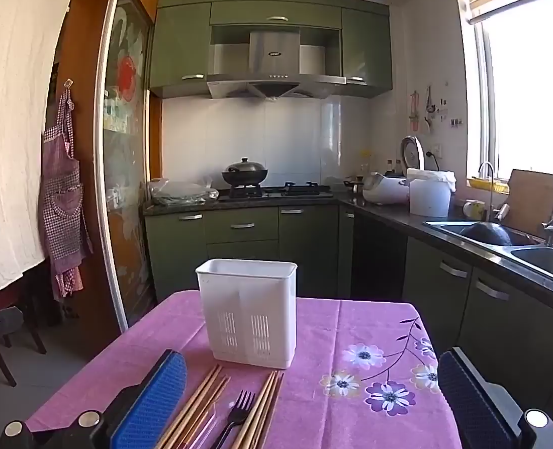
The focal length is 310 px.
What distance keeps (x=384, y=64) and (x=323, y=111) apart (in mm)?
659

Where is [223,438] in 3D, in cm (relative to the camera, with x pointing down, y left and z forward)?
(25.1, 7.0, 30.3)

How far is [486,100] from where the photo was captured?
137.2cm

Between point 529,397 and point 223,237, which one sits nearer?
point 529,397

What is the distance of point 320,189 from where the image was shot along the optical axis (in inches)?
91.63

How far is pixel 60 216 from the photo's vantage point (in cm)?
120.5

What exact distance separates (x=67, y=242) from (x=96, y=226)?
0.567 feet

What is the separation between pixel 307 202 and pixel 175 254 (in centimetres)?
92.9

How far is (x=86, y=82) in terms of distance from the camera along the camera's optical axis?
1.190 m

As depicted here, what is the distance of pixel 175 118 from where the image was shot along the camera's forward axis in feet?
7.562

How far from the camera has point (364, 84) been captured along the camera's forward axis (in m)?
2.050

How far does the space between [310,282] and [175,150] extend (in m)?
1.472

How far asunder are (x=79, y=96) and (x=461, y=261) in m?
1.758

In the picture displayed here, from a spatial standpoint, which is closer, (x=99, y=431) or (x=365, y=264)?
(x=99, y=431)

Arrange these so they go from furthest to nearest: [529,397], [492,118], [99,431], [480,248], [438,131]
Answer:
[438,131] → [492,118] → [480,248] → [529,397] → [99,431]

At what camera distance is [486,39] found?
126.6 centimetres

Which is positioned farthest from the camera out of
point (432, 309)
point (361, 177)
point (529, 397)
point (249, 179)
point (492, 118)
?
point (361, 177)

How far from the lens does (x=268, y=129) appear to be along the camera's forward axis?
95.37 inches

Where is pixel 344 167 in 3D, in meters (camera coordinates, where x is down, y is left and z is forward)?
(-0.487, -0.562, 2.541)

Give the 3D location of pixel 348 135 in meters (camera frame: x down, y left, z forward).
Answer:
(-0.769, -0.589, 2.501)

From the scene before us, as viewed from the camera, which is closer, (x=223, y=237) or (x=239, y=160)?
(x=223, y=237)

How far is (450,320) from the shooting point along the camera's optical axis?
0.854 metres

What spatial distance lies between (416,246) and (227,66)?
201.2cm
